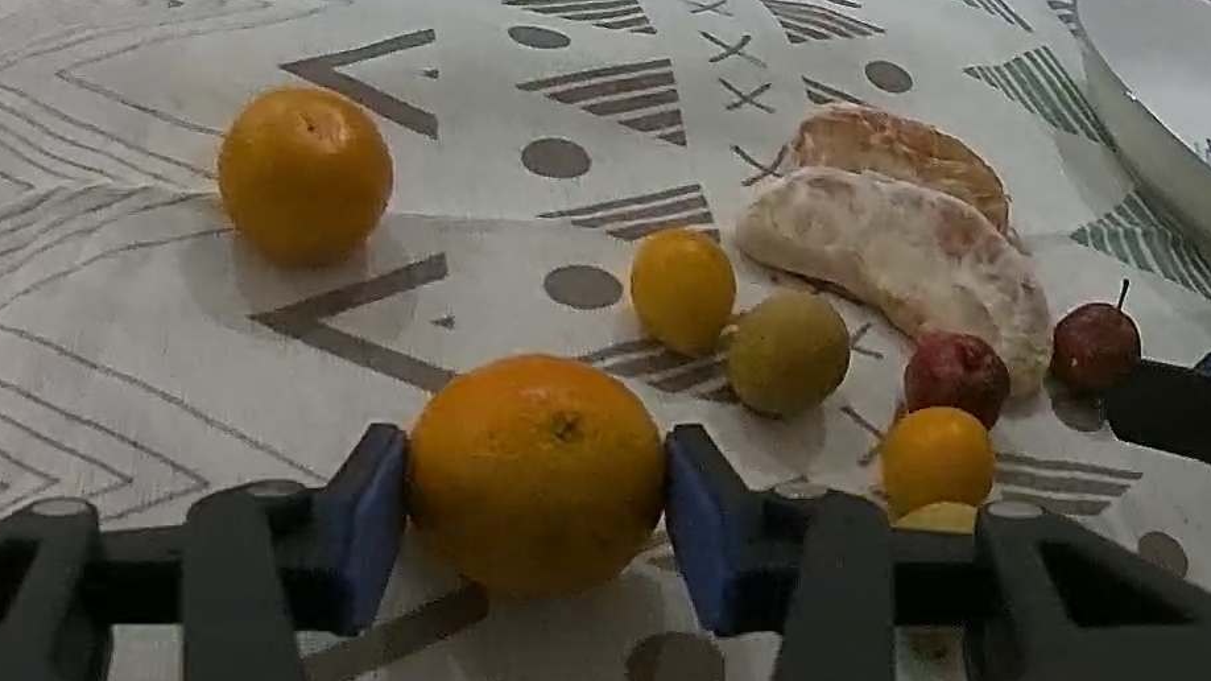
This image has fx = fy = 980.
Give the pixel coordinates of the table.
(24, 73)

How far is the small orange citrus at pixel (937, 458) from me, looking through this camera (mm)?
184

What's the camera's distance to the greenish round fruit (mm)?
201

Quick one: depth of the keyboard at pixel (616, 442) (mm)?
Not in the image.

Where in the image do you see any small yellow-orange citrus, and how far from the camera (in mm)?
(683, 291), 213 mm

